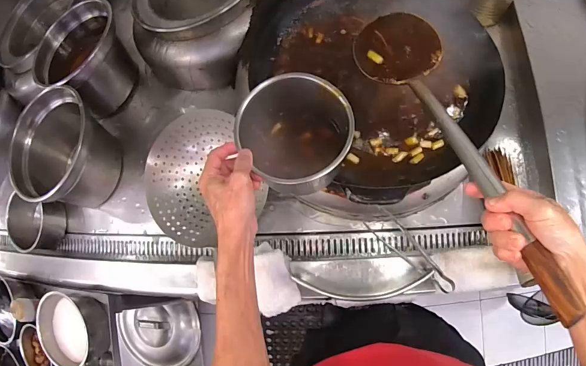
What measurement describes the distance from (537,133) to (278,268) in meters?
0.639

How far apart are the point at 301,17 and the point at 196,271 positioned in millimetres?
519

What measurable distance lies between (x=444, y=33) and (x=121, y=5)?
87.2 centimetres

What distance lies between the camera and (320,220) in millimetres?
742

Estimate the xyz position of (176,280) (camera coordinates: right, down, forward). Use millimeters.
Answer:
(-234, 182, 676)

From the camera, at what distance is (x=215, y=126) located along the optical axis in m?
0.723

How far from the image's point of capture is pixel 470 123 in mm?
602

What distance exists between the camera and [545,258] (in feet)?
0.851

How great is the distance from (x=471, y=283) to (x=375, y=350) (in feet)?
0.985

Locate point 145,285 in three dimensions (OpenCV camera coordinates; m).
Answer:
(-0.316, 0.204, 0.703)

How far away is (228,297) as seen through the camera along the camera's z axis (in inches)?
15.70

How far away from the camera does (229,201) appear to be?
1.371ft

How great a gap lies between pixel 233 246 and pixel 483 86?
1.602 feet

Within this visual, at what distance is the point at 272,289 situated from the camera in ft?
1.903

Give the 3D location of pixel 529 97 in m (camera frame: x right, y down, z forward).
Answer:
(0.546, -0.208, 0.723)

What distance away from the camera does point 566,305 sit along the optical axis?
22.6 centimetres

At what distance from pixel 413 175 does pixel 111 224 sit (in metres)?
0.672

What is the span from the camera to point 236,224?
41.5 centimetres
